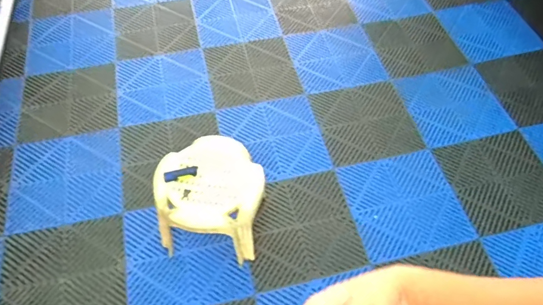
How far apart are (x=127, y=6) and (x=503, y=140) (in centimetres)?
188.6

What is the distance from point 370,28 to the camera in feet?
7.175

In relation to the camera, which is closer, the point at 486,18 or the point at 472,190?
the point at 472,190

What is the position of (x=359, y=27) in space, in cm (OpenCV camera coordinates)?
(44.4, -63.2, 217.6)

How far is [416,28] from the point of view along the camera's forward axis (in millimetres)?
2223

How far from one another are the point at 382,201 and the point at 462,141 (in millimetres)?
484

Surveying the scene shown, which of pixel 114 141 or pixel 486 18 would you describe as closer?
pixel 114 141

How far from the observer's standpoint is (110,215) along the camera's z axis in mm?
1551

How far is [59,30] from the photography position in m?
2.121

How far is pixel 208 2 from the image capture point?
223.3cm

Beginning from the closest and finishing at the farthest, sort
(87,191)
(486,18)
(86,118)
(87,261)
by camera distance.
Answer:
(87,261), (87,191), (86,118), (486,18)

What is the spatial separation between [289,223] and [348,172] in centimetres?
31.0

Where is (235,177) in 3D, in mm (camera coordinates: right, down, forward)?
(-112, 79, 1344)

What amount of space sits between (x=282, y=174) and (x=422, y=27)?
1.173 metres

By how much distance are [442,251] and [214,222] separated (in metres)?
0.806

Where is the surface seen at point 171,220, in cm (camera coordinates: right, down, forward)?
(-29.6, 20.2, 127.4)

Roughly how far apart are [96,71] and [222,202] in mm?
1059

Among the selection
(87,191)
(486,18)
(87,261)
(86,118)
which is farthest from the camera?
(486,18)

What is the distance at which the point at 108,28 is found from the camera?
2.136 metres

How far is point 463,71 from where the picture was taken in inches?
78.00

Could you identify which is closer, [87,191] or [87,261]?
[87,261]

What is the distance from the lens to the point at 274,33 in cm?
208.4

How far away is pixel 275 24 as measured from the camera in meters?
2.124
